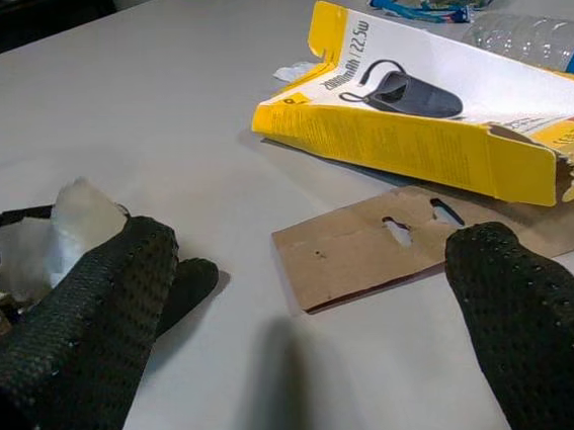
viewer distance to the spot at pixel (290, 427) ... 11.9 cm
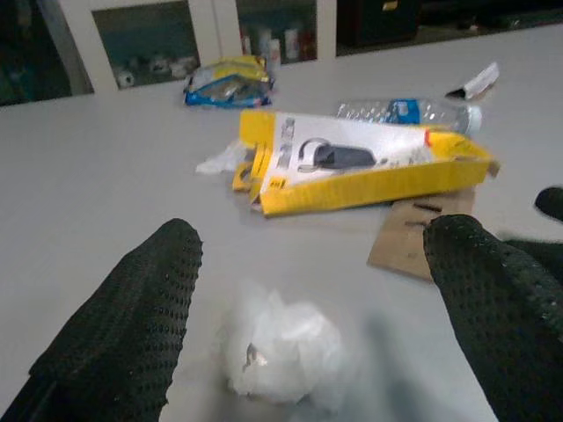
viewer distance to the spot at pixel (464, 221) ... 8.7 cm
